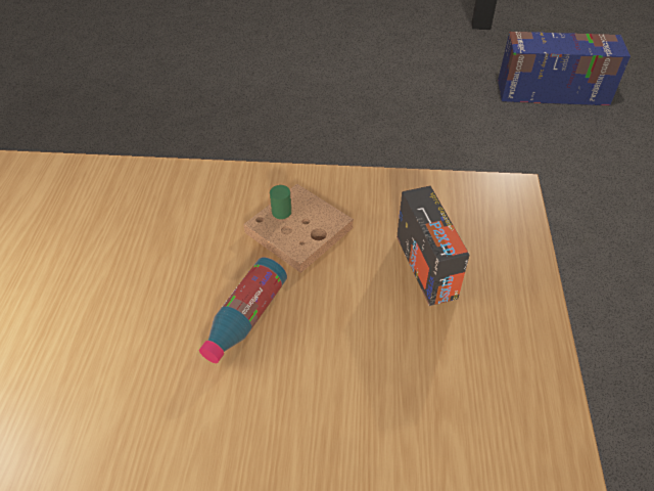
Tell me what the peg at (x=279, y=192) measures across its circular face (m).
0.032

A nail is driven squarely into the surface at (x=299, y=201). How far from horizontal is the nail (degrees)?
90

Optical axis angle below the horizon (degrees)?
49

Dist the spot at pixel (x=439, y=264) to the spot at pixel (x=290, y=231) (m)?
0.251

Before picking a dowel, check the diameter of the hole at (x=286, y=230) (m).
0.018

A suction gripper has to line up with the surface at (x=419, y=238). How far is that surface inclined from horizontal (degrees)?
89

